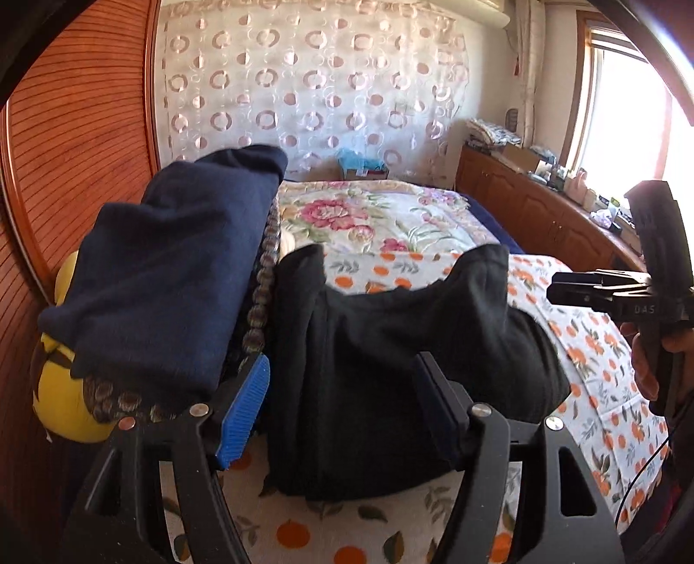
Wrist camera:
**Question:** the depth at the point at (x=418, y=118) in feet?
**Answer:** Approx. 5.1 feet

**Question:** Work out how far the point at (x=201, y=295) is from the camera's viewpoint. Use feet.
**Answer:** Approx. 0.4 feet

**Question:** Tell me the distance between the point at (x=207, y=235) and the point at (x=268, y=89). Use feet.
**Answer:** Approx. 5.7 feet

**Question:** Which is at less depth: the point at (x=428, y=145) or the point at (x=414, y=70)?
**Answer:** The point at (x=414, y=70)

